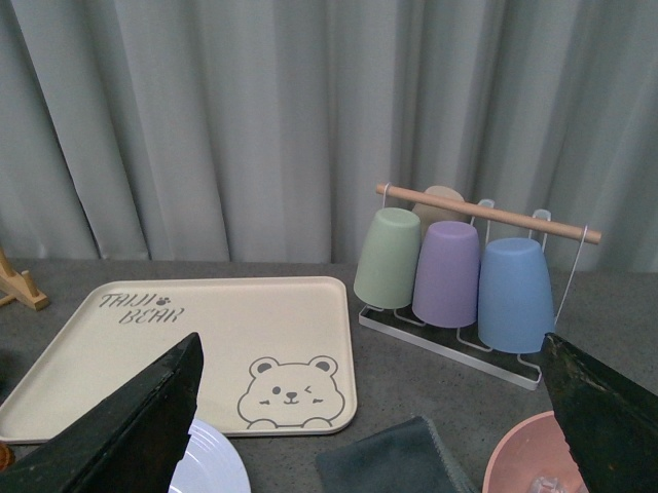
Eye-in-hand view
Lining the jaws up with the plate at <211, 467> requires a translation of 11cm to the left and 28cm down.
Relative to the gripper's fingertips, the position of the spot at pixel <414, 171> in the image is higher.
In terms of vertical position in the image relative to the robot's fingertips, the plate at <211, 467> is further down.
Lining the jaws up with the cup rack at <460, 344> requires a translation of 15cm to the right and 29cm down.
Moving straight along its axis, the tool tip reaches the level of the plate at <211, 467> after 14cm.
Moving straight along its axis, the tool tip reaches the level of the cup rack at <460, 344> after 31cm.
